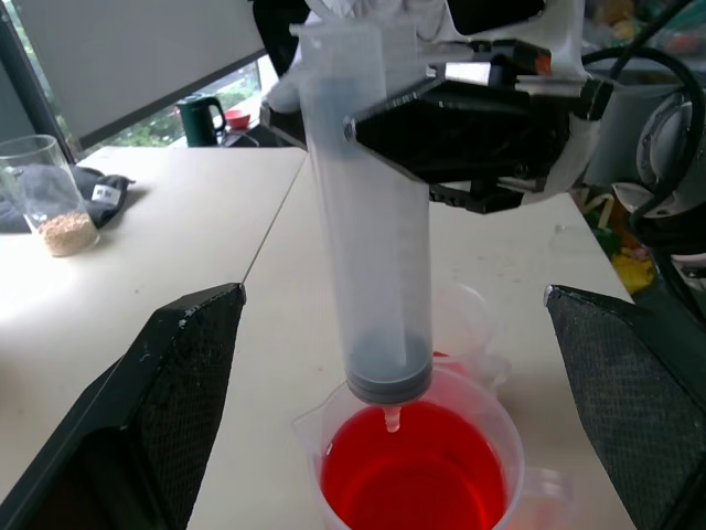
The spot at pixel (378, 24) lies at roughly 4.4 in from the camera.
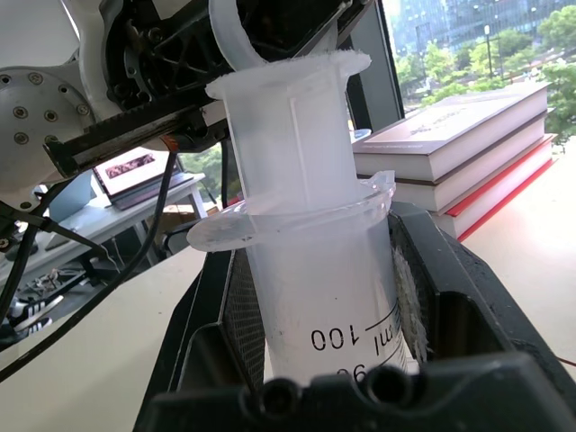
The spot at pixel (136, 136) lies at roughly 4.0 in from the camera.
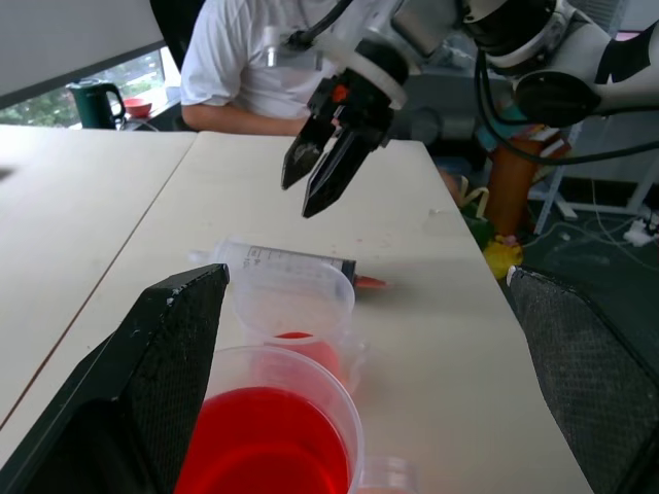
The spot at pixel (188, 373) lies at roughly 3.0 in from the camera.
